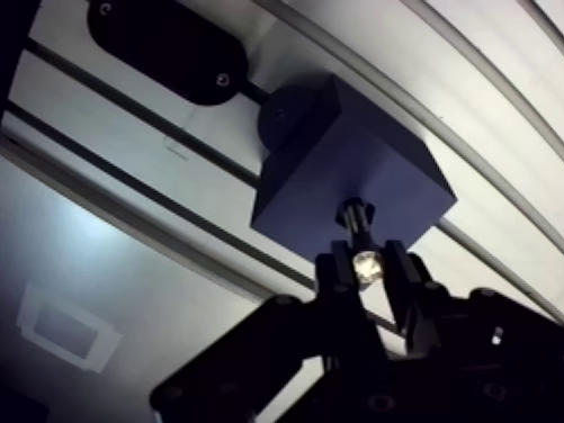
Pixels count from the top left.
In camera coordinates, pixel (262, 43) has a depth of 9.2 inches.
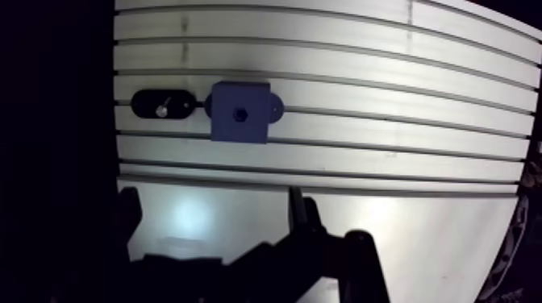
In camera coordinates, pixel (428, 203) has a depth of 19.6 inches.
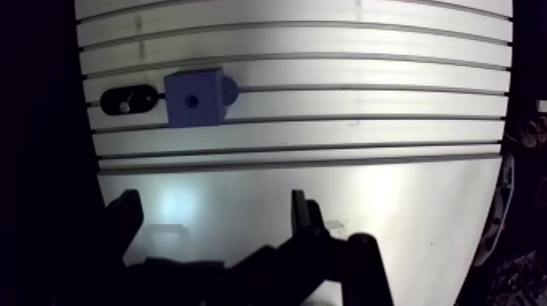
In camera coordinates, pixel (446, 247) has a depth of 23.1 inches.
